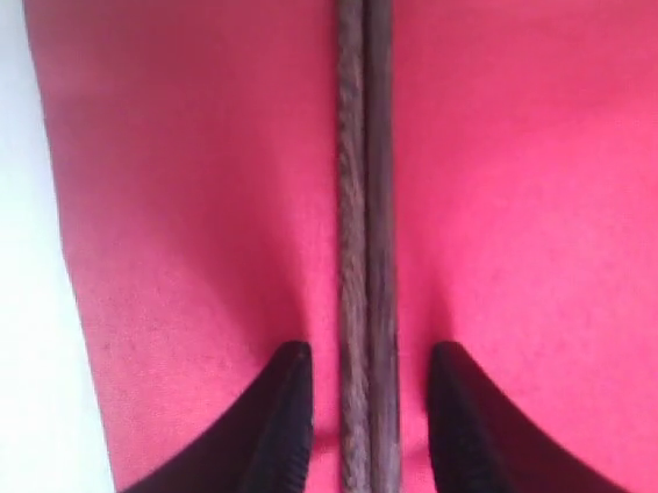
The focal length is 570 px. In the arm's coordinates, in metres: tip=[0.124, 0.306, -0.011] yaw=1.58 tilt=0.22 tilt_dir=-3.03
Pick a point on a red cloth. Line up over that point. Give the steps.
Red cloth: at (570, 102)
Going straight down, the gripper lands at: (367, 372)
Gap right in the picture ≈ 0.042 m
Gap up in the picture ≈ 0.058 m
Picture right, in the arm's axes = (cos(yaw), sin(yaw)) = (cos(1.58), sin(1.58)) = (-0.009, 1.000)
Picture up, in the arm's axes = (-sin(yaw), cos(yaw)) = (-1.000, -0.009)
Move = gap right · picture right + gap up · picture up = 0.042 · (-0.009, 1.000) + 0.058 · (-1.000, -0.009) = (-0.058, 0.041) m
New position = tip + move = (0.124, 0.306) + (-0.058, 0.041) = (0.066, 0.347) m
Length of the move = √((-0.058)² + 0.041²) = 0.071 m
Lined up already (within 0.02 m)? 0.071 ≥ 0.02, so no
